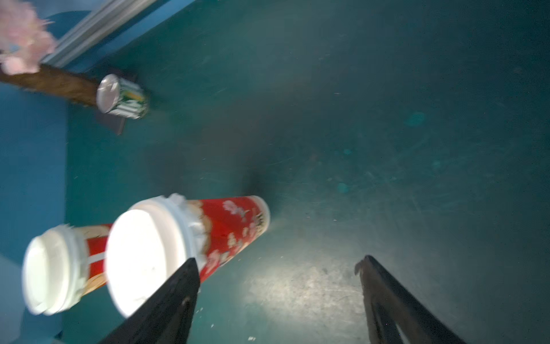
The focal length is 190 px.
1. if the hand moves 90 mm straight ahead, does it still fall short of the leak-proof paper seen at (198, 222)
no
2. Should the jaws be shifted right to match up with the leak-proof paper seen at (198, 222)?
no
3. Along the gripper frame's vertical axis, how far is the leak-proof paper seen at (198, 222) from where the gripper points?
31 mm down
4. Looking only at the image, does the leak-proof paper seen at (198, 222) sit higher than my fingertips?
yes
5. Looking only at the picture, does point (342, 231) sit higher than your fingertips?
yes
